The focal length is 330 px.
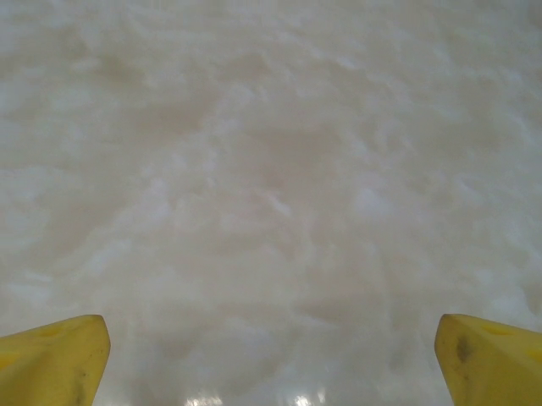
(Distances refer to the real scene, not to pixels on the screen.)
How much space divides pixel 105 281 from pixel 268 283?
0.077 meters

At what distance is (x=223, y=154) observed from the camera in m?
0.191

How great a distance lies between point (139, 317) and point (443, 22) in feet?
0.976

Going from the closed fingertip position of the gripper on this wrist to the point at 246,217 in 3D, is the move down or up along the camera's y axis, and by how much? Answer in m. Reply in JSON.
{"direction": "up", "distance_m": 0.029}

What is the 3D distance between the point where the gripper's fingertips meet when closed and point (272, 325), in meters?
0.059

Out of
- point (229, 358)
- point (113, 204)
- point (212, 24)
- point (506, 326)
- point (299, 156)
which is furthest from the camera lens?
point (212, 24)

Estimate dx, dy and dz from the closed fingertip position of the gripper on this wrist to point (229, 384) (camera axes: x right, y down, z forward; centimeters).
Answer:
(-1.8, 3.9, 4.5)

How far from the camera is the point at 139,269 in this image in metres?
0.158

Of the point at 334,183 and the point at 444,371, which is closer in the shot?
the point at 444,371

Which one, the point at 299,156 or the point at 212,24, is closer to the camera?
the point at 299,156

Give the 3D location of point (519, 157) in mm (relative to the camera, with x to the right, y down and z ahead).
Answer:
(152, -30, 202)

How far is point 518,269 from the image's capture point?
0.551 feet

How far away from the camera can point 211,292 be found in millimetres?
155

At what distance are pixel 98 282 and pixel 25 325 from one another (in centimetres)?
3.3

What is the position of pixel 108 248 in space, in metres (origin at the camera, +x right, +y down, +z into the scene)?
(-0.079, 0.020, 0.162)

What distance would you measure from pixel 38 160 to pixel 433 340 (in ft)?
0.731

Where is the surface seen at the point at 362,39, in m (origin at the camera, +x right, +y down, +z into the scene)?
(0.068, -0.124, 0.245)

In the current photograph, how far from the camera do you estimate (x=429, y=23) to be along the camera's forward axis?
258 millimetres

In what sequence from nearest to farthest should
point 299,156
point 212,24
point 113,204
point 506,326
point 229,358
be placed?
point 506,326, point 229,358, point 113,204, point 299,156, point 212,24

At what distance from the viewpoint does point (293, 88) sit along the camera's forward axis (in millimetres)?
218

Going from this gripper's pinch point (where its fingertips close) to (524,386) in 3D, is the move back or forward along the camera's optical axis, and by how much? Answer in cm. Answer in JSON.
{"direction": "back", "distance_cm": 3.0}

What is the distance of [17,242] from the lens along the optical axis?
161 mm

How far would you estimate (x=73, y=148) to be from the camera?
0.188 metres

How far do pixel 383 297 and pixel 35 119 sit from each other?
0.219 meters

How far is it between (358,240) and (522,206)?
0.100m

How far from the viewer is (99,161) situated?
18.4cm

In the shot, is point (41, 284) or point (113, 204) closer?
point (41, 284)
